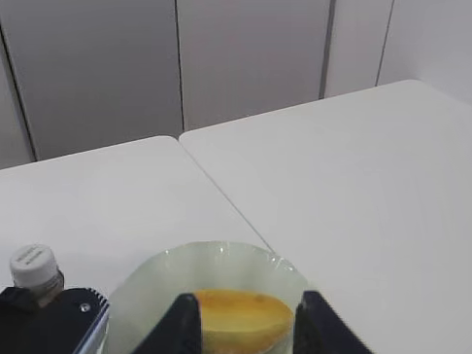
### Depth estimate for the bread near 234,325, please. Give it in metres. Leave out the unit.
0.457

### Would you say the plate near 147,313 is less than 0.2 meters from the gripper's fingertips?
nope

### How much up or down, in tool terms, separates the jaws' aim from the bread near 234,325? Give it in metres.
0.220 down

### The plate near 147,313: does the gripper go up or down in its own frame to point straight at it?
down

